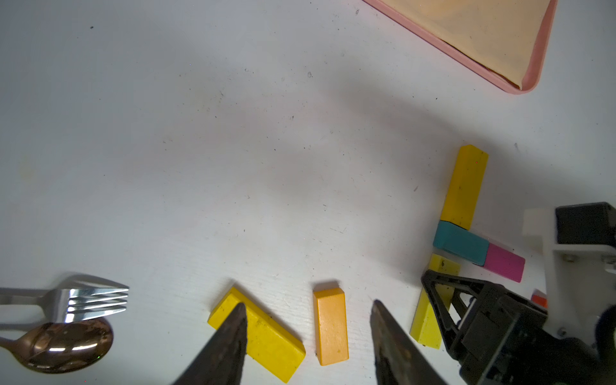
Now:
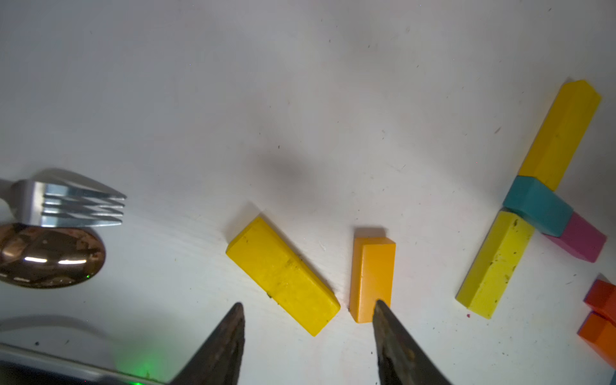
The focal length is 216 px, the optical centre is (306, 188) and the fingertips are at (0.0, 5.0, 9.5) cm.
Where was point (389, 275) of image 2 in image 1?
[343, 320]
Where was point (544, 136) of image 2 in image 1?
[452, 188]
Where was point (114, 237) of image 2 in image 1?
[119, 321]
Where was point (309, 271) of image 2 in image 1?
[277, 326]
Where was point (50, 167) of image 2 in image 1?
[72, 273]
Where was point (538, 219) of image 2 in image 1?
[461, 254]
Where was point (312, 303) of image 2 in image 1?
[281, 353]
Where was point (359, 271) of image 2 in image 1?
[318, 320]
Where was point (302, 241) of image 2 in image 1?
[270, 301]
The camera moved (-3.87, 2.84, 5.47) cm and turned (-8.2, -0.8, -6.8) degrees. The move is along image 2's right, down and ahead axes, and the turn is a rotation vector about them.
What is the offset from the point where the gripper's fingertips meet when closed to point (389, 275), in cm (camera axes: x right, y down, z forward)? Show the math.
In image 1: (343, 320)
Lens distortion: small
Corrected for the turn = (343, 320) rotated by (8.2, 0.8, 6.8) degrees = (330, 284)
Parallax in x = 330 - 389 = -59 px
Pixels from centre = 330 - 306 = 24 px
Depth = (focal length * move right - pixels from centre * move ahead) / parallax = (216 * (-3.87) - 24 * 5.47) / (-59) = (-835.92 - 131.28) / (-59) = -967.2 / (-59) = 16.4 cm
Right of the camera ~ 6.3 cm
Down from the camera ~ 6.1 cm
Offset = (right, down, depth) - fingertips = (6.3, 6.1, 16.4) - (0.0, 5.0, 9.5) = (6.3, 1.1, 6.9) cm
Between the fingers? no
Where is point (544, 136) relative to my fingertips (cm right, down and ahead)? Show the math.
In image 1: (452, 188)
Lens distortion: small
Corrected for the turn = (452, 188) rotated by (8.2, 0.8, 6.8) degrees = (458, 175)
Parallax in x = 458 - 544 = -86 px
Pixels from centre = 458 - 306 = 152 px
Depth = (focal length * move right - pixels from centre * move ahead) / parallax = (216 * (-3.87) - 152 * 5.47) / (-86) = (-835.92 - 831.44) / (-86) = -1667.36 / (-86) = 19.4 cm
Right of the camera ~ 21.5 cm
Down from the camera ~ -4.4 cm
Offset = (right, down, depth) - fingertips = (21.5, -4.4, 19.4) - (0.0, 5.0, 9.5) = (21.5, -9.4, 9.9) cm
Between the fingers? no
